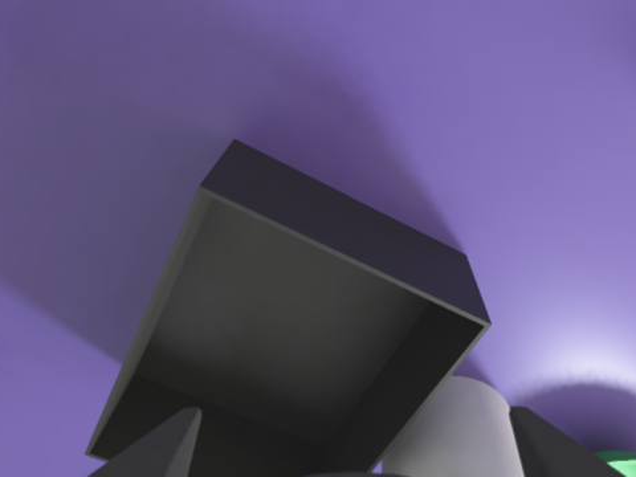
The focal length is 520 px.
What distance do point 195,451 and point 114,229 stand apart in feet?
0.426

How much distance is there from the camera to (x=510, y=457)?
0.867ft

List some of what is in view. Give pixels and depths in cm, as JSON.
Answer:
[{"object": "bin", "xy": [292, 327], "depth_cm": 29.7}]

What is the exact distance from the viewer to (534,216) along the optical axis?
10.17 inches

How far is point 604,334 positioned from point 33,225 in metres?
0.317

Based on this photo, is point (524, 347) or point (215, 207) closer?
point (215, 207)

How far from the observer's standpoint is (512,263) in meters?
0.271

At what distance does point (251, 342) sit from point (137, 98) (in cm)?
14.4

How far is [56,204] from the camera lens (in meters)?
0.276

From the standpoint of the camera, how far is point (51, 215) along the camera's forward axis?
10.98 inches

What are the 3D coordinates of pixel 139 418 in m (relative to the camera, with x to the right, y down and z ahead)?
(-0.099, 0.100, 0.299)

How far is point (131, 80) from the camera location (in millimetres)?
243

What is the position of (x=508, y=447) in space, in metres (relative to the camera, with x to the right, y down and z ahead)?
(0.101, 0.110, 0.270)

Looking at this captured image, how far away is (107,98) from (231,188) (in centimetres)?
8.7

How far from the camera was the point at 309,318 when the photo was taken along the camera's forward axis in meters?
0.294

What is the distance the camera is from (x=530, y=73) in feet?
0.746
